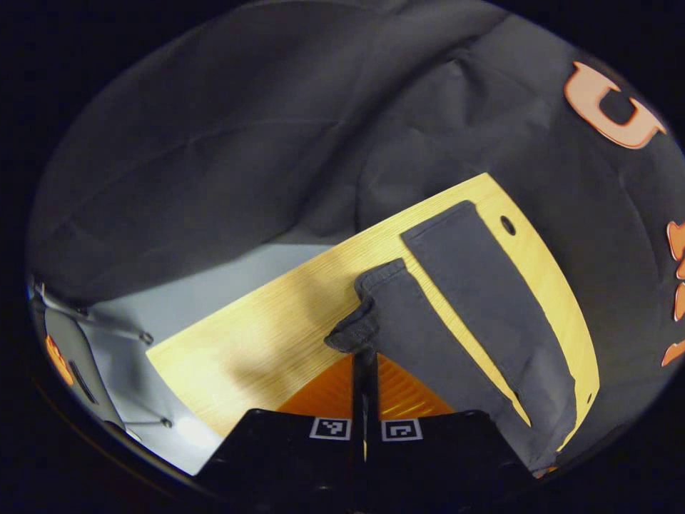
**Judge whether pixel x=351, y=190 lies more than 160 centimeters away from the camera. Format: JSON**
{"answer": false}

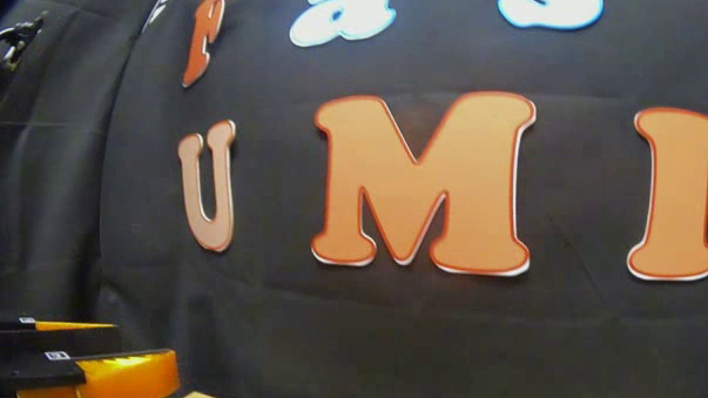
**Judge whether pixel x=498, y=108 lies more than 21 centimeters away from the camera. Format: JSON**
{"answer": true}

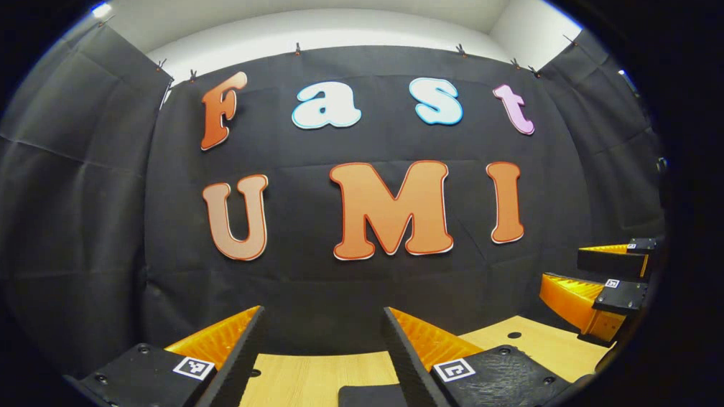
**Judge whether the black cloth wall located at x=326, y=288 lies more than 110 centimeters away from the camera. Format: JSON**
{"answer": false}

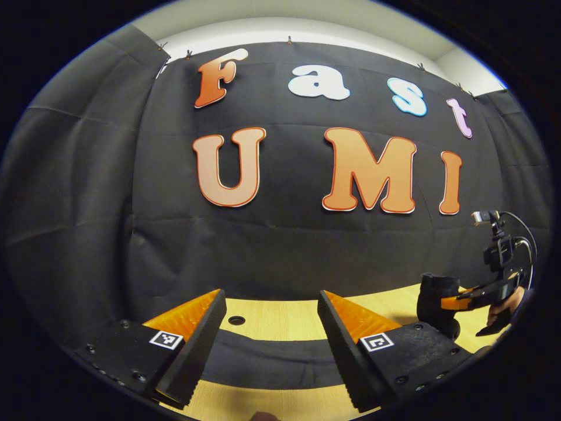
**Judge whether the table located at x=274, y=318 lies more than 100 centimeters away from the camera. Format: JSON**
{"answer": false}

